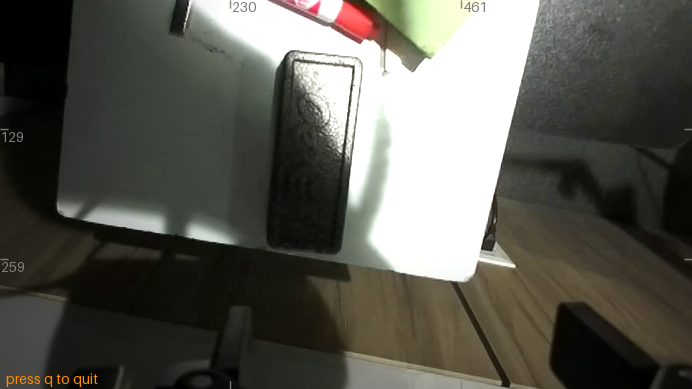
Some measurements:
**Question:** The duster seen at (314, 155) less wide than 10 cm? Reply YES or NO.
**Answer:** YES

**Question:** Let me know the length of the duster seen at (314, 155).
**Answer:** 13.2 cm

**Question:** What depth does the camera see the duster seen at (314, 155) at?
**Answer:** 38.0 cm

